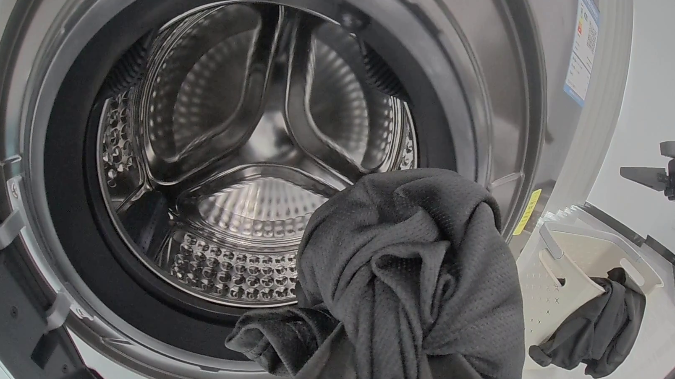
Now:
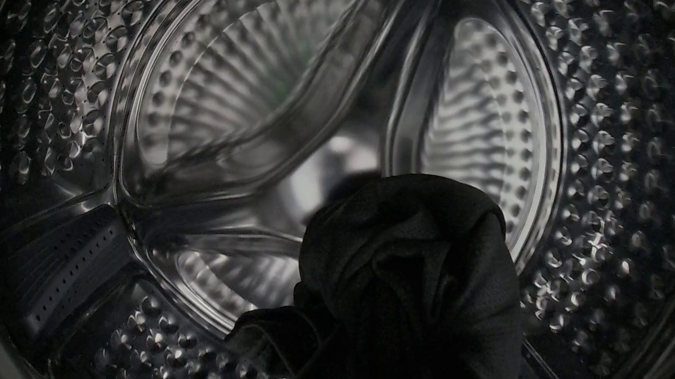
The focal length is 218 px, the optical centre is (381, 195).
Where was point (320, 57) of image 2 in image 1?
[245, 80]
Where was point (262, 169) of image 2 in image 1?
[233, 141]
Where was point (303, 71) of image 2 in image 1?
[239, 89]
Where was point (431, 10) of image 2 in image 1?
[295, 31]
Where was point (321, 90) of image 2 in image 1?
[250, 97]
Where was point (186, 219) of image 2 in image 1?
[199, 179]
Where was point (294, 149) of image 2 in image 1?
[246, 127]
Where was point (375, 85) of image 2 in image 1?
[274, 87]
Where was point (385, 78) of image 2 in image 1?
[278, 82]
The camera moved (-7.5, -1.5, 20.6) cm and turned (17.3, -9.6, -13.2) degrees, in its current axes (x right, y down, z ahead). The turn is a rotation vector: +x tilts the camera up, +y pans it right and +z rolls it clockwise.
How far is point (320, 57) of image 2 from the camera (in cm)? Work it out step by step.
In image 1: (245, 80)
Lens distortion: too large to triangulate
Depth by eye ~ 14.7 cm
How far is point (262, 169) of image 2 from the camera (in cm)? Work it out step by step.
In image 1: (233, 141)
Lens distortion: too large to triangulate
Depth by eye ~ 15.5 cm
